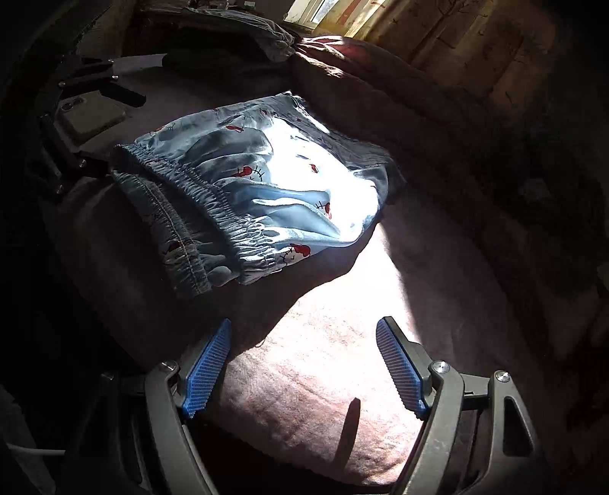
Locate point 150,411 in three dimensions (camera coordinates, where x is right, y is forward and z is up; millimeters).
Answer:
(-46, 47, -46)

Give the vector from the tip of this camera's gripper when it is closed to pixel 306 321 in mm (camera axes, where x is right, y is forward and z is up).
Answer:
(1, 10, -3)

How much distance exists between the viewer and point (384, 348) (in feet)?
0.347

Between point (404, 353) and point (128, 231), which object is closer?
point (404, 353)

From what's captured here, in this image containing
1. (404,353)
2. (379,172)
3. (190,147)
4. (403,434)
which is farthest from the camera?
(379,172)

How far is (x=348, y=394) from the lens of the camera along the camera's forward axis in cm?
11.7

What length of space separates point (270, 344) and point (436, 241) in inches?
11.66

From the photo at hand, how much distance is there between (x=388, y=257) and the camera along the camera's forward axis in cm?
21.9

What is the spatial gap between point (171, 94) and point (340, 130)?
1.177 feet

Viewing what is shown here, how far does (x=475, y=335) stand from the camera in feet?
0.645

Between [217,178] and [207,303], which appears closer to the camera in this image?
[207,303]

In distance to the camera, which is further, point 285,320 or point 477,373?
point 477,373

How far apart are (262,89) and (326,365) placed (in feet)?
1.734

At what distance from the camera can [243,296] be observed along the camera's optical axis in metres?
0.132

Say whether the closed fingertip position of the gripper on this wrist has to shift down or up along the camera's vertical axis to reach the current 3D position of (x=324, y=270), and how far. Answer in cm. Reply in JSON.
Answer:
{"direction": "up", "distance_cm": 2.6}

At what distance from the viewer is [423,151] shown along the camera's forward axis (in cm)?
44.9

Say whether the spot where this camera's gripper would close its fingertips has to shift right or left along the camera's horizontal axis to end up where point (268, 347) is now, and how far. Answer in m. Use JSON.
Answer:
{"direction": "left", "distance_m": 0.020}

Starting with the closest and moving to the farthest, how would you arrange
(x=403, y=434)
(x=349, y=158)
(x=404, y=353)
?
(x=404, y=353) < (x=403, y=434) < (x=349, y=158)

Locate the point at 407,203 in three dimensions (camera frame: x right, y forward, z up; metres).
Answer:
(0.170, 0.353, 0.087)

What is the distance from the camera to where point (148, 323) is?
9.8 centimetres

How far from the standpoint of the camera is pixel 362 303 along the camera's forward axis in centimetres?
16.6

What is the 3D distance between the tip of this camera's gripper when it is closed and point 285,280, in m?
0.034

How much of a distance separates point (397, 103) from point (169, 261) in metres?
0.561

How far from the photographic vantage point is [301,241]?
14.8cm

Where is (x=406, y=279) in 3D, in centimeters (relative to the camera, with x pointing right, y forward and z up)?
(9.8, 20.9, -2.2)

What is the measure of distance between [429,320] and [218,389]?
0.582ft
